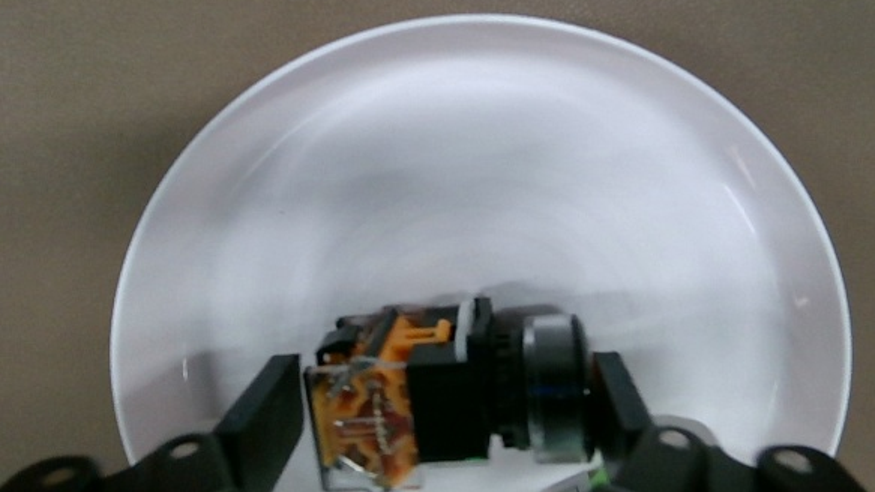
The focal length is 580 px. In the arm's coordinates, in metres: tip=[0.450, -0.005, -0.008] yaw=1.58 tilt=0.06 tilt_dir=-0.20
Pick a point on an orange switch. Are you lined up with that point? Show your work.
Orange switch: pixel (435, 398)
Where the gripper would land: (445, 371)
Error right in the picture: about 0.000 m
Error up in the picture: about 0.010 m, after correcting for the viewing angle (in raw pixels, the point is below the landing spot)
Picture right, in the arm's axes = (cos(yaw), sin(yaw)) = (cos(1.58), sin(1.58)) = (-0.009, 1.000)
Picture up, in the arm's axes = (-sin(yaw), cos(yaw)) = (-1.000, -0.009)
Move = error right * picture right + error up * picture up = 0.000 * (-0.009, 1.000) + 0.010 * (-1.000, -0.009) = (-0.010, 0.000) m
Target = tip + move = (0.450, -0.005) + (-0.010, 0.000) = (0.440, -0.005) m
Distance to move = sqrt((-0.010)^2 + 0.000^2) = 0.010 m
Lined up (within 0.02 m)? 0.010 < 0.02, so yes
